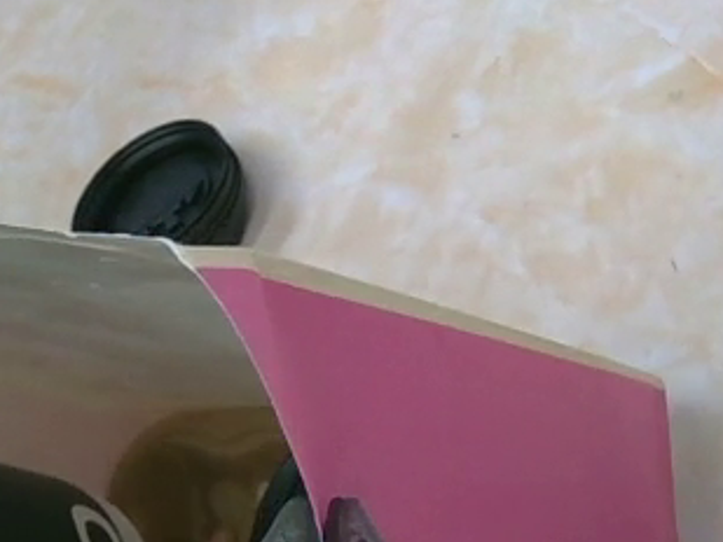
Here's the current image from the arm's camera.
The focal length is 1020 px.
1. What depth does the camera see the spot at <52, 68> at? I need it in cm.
66.3 cm.
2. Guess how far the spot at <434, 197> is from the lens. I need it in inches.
19.0 in.
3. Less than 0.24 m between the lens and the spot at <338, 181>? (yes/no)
No.
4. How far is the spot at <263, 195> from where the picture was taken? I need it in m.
0.529 m.
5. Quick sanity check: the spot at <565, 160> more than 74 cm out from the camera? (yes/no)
No.
